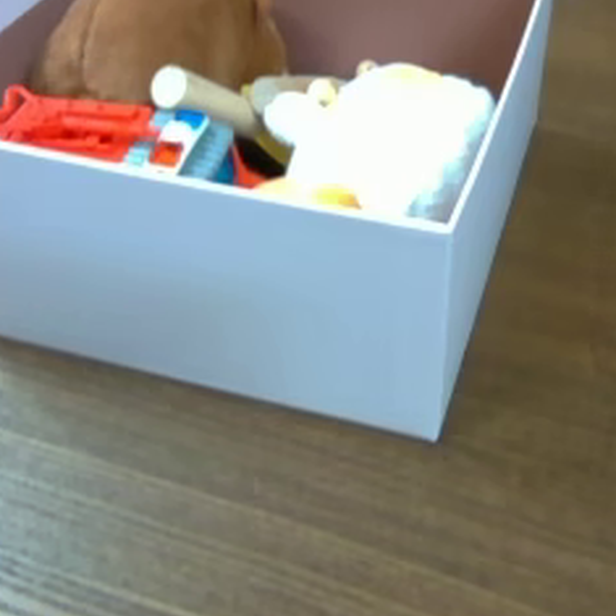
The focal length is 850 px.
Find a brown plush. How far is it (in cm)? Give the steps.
Pixel: (169, 11)
Edges: (50, 34), (269, 9)
Apparent span = sqrt((269 - 50)^2 + (34 - 9)^2) = 220 px
True span ≈ 9.0 cm
Distance from the camera = focal length * true span / apparent span = 850 * 9.0 / 220 = 34.8 cm
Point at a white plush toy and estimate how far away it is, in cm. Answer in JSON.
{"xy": [384, 145], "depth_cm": 28.5}
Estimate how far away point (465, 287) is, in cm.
26.5
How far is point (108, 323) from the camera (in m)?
0.283
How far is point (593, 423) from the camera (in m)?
0.289
